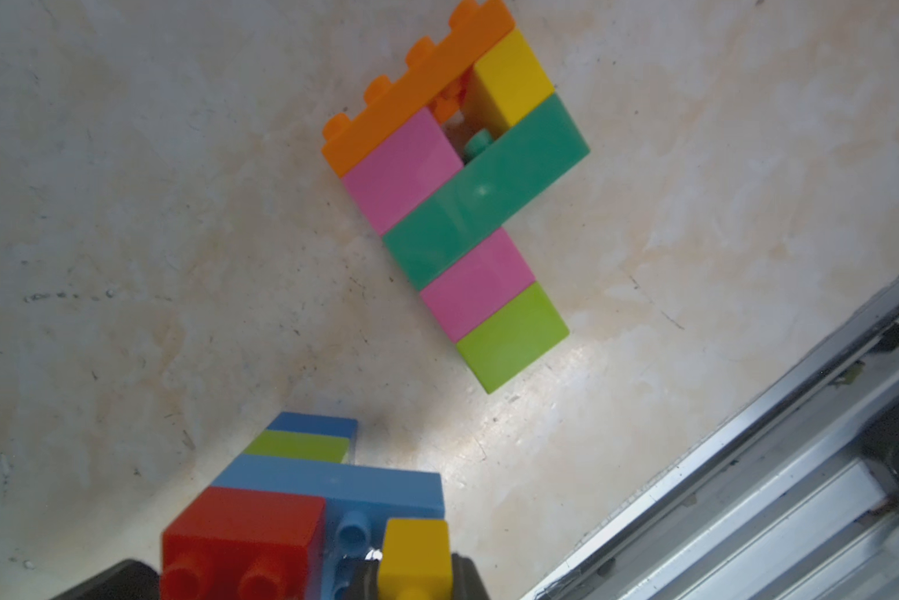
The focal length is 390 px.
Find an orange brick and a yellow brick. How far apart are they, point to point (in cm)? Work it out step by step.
Orange brick: at (429, 84), depth ≈ 10.8 cm
Yellow brick: at (413, 573), depth ≈ 7.5 cm
Difference across the image ≈ 10.8 cm
Depth difference = 10.8 − 7.5 = 3.3 cm
Distance = √(difference across the image² + depth difference²) = √(10.8² + 3.3²) = 11.3 cm
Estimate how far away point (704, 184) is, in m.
0.142
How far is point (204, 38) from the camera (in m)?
0.133
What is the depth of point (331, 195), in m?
0.142
